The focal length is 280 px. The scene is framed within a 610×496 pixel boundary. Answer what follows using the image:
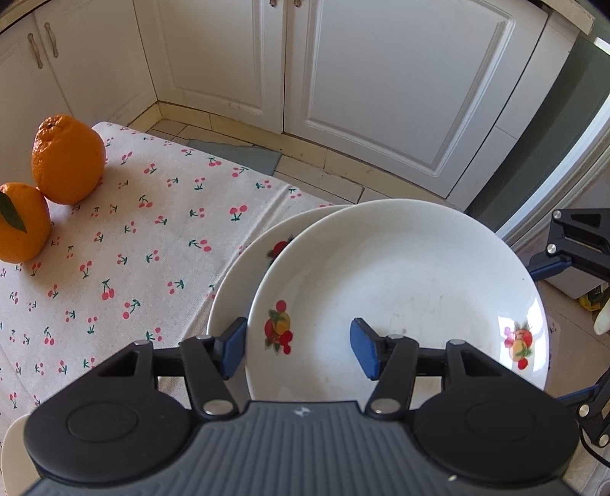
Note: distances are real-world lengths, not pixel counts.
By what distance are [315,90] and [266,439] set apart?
83.8 cm

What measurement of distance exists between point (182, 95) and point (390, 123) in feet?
2.62

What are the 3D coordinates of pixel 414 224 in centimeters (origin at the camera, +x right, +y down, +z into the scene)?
(7.1, -2.0, 16.8)

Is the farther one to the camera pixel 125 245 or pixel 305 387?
pixel 125 245

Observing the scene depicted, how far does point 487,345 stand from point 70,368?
296 mm

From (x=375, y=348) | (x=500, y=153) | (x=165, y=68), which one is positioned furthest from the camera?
(x=165, y=68)

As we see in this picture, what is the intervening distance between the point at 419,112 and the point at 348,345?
68.9 cm

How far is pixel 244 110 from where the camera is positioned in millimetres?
879

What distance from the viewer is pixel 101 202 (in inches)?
8.71

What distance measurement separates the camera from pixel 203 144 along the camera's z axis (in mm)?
1006

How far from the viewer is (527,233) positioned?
456 millimetres

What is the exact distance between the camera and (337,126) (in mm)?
793

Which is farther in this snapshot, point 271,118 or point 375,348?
point 271,118

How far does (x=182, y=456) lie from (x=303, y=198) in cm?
21.1

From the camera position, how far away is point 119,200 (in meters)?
0.22

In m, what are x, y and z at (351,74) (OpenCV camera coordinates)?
(0.128, -0.470, 0.622)

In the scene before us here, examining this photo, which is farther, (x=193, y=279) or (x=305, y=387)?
(x=193, y=279)

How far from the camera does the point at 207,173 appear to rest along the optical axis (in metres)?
0.24

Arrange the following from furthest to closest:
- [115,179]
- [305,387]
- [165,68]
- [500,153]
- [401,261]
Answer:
1. [165,68]
2. [500,153]
3. [115,179]
4. [401,261]
5. [305,387]

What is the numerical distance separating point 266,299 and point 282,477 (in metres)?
0.11

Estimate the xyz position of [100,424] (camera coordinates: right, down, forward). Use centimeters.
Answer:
(-4.5, 3.8, 4.3)

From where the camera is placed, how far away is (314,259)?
0.16 m

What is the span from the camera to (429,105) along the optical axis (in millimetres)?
595
